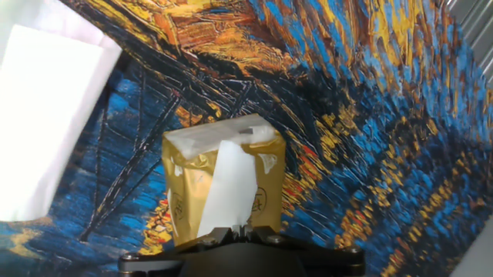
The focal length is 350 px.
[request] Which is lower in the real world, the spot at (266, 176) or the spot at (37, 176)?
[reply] the spot at (37, 176)
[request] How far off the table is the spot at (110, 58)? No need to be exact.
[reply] approximately 20 millimetres
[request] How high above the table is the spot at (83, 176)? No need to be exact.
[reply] approximately 0 millimetres
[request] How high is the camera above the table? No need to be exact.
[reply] approximately 262 millimetres
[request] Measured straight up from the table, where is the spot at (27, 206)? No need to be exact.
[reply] approximately 18 millimetres
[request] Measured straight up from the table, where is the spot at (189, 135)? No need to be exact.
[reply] approximately 18 millimetres
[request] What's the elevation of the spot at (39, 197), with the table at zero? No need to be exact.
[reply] approximately 18 millimetres
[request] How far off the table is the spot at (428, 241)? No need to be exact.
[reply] approximately 0 millimetres
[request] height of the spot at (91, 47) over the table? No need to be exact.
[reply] approximately 18 millimetres
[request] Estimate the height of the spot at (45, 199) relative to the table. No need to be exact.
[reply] approximately 17 millimetres
